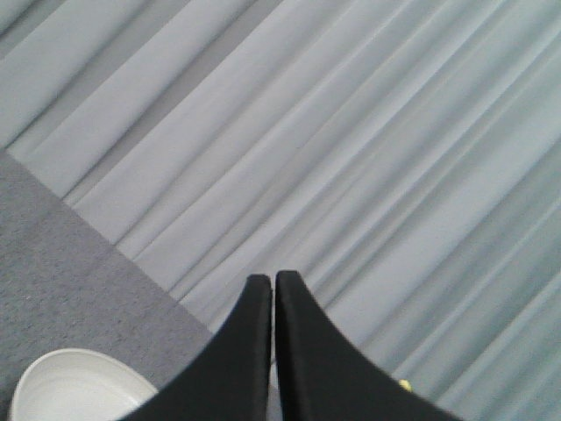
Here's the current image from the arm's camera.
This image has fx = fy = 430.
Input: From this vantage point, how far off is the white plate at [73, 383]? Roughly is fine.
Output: 39 cm
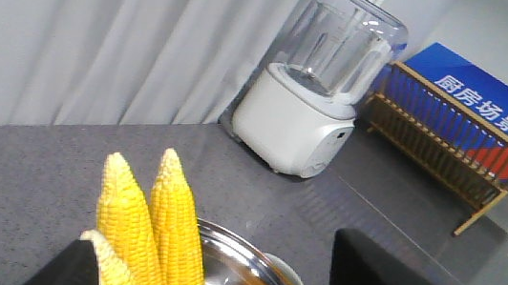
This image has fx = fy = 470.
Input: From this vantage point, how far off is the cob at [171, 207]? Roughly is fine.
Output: 40 cm
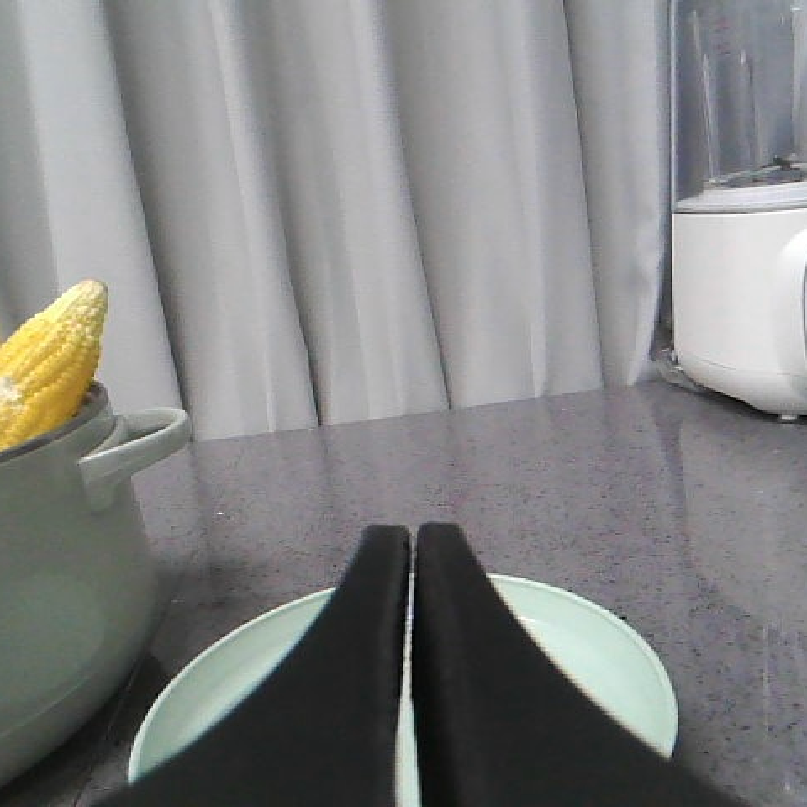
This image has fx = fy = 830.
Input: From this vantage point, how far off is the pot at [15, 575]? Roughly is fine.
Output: 31 cm
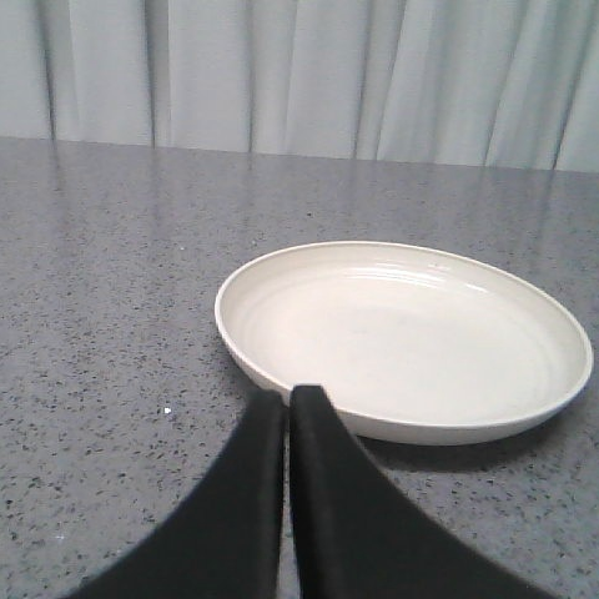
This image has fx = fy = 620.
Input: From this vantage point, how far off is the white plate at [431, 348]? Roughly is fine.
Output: 34 cm
